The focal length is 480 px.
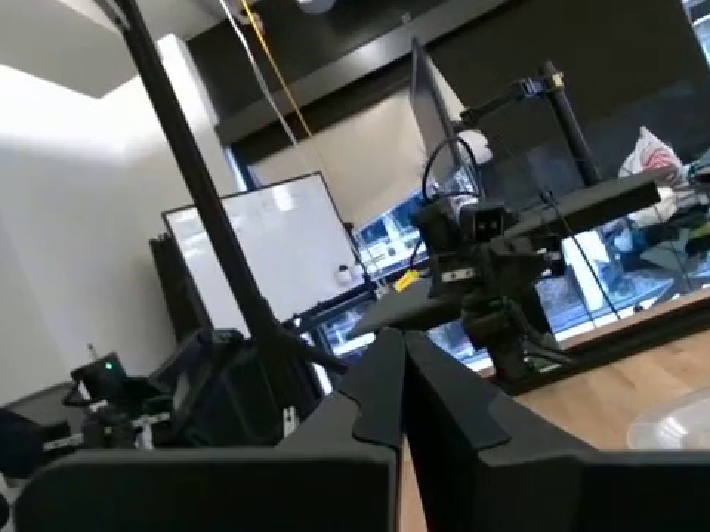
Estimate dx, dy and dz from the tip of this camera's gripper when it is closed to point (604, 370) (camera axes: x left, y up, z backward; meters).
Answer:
(-0.341, -0.128, -0.560)

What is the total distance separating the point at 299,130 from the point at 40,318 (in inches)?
90.47

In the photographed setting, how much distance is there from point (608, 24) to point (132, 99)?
3.542 meters

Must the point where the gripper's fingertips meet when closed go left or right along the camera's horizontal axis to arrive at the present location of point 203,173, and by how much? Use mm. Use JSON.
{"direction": "left", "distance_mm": 269}

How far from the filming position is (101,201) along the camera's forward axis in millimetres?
3265

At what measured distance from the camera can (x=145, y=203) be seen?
3627mm

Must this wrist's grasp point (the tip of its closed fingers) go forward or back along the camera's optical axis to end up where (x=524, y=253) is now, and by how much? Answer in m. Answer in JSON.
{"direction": "forward", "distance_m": 0.436}

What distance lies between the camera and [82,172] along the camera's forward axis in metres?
3.233

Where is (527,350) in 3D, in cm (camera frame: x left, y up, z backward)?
(-27.6, -13.6, -76.1)

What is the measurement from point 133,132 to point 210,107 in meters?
0.717

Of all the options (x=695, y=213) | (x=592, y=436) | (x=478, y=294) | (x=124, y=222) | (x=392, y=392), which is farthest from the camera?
(x=124, y=222)

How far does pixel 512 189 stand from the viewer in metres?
3.402

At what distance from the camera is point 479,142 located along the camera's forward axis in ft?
11.370

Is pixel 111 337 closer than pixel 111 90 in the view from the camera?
Yes

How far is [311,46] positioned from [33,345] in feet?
9.564

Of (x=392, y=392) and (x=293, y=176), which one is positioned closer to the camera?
(x=392, y=392)

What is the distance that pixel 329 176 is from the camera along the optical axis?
150.07 inches

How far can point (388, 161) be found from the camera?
12.079 ft

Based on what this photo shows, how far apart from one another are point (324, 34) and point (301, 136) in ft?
2.740

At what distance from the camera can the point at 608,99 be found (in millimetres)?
3265

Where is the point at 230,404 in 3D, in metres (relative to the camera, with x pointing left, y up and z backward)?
(0.755, -0.838, -2.899)

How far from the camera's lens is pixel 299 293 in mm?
3347

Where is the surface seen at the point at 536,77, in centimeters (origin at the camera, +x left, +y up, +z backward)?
(-54.6, 56.8, -143.1)

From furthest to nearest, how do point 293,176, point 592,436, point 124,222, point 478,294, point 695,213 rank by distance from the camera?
point 293,176 → point 124,222 → point 695,213 → point 478,294 → point 592,436

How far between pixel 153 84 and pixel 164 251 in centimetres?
272.1

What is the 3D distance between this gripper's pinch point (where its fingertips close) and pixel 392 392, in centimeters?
3.5

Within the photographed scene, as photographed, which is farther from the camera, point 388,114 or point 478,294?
point 388,114
